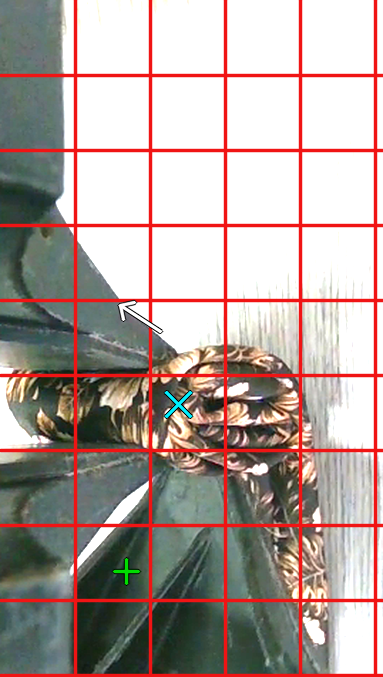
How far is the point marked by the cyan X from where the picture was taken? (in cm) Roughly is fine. 12 cm
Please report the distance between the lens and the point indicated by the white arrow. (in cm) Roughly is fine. 11 cm
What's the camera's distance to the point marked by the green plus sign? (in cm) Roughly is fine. 15 cm
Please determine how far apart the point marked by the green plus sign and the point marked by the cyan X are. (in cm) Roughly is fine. 5 cm
